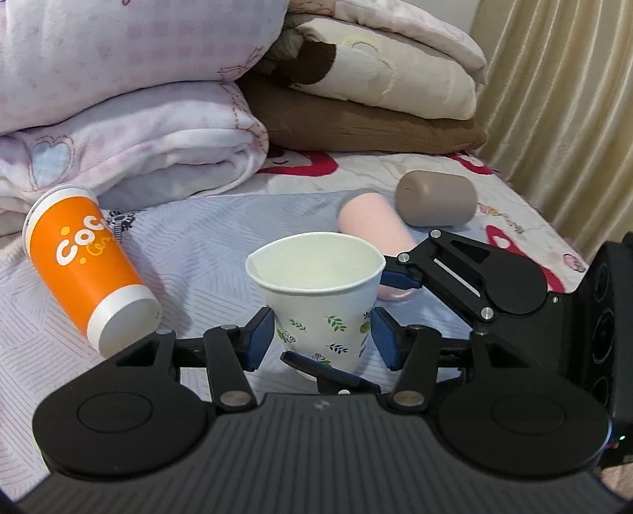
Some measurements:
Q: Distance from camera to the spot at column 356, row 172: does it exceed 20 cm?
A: yes
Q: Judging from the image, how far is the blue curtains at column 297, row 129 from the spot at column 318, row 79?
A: not found
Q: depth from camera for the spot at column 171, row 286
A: 22.3 cm
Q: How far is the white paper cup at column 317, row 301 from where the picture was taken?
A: 12.6 cm
